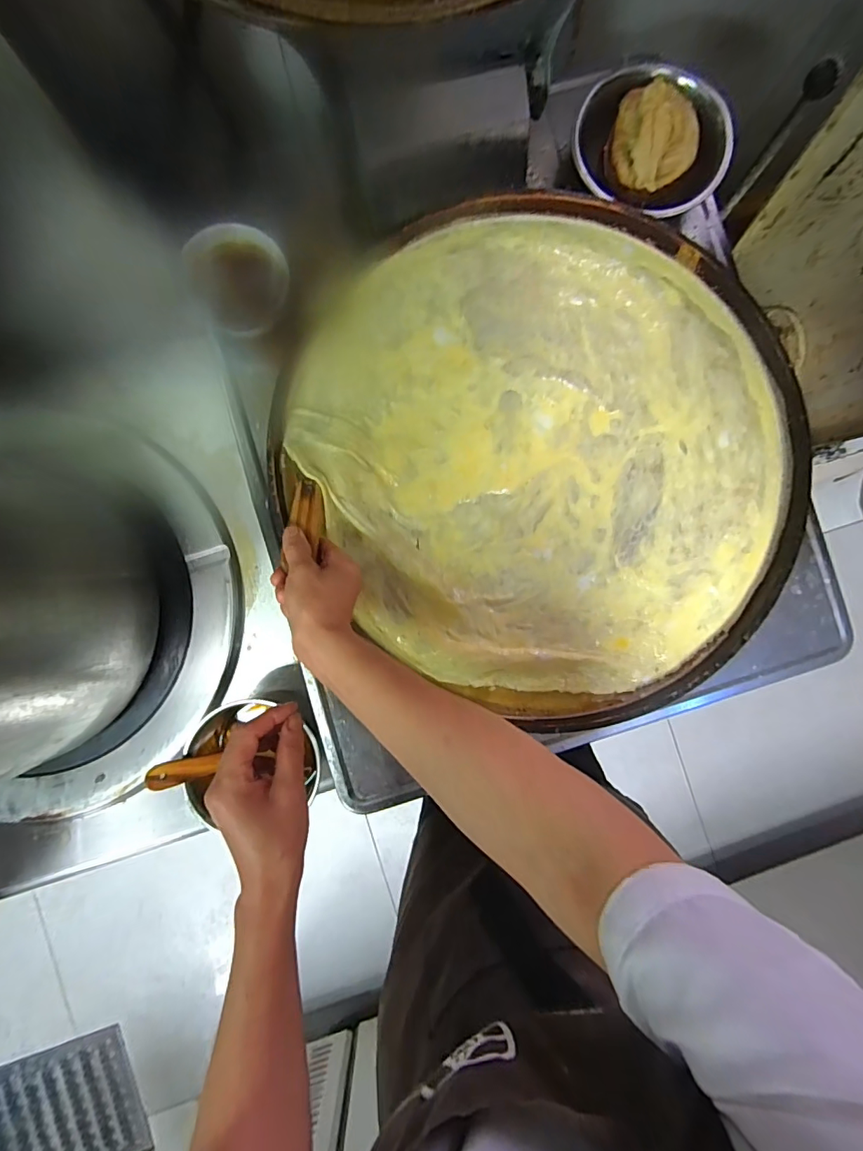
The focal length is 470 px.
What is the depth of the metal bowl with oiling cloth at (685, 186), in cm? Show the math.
Edge pixels: (571, 140), (734, 140)
True size ≈ 17.5 cm
Apparent size = 734 − 571 = 163 px
Distance from the camera = focal length × true size ÷ apparent size = 470 × 17.5 ÷ 163 = 50.5 cm
